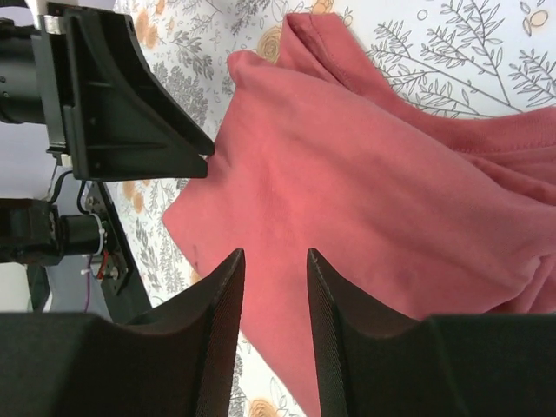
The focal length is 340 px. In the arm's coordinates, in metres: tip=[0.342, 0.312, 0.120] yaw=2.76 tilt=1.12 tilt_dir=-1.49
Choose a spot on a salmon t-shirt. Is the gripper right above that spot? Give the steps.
Salmon t-shirt: at (429, 208)
Going straight down, the gripper lands at: (356, 251)
Error right in the picture ~ 0.044 m
Error up in the picture ~ 0.022 m
Picture right, in the arm's axes = (cos(yaw), sin(yaw)) = (cos(2.76), sin(2.76)) = (-0.928, 0.372)
Picture up, in the arm's axes = (-sin(yaw), cos(yaw)) = (-0.372, -0.928)
Move = error right * picture right + error up * picture up = 0.044 * (-0.928, 0.372) + 0.022 * (-0.372, -0.928) = (-0.049, -0.004) m
Target = tip + move = (0.342, 0.312) + (-0.049, -0.004) = (0.293, 0.308) m
Distance to move = sqrt((-0.049)**2 + (-0.004)**2) = 0.049 m
Lined up (within 0.02 m)? 0.049 >= 0.02, so no
